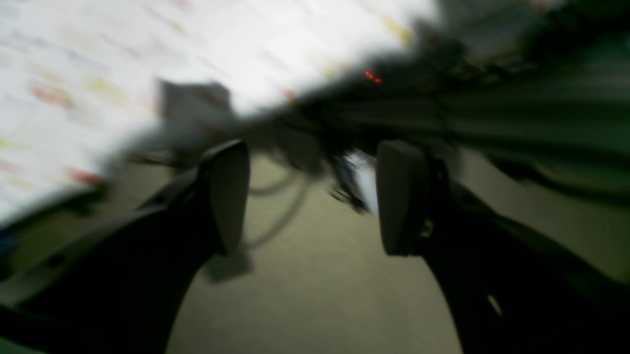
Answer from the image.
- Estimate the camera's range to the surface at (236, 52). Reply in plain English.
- I'd estimate 0.161 metres.
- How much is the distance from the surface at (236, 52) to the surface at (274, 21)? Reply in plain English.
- The distance is about 0.029 metres.
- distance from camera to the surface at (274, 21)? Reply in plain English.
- The surface at (274, 21) sits about 0.160 metres away.
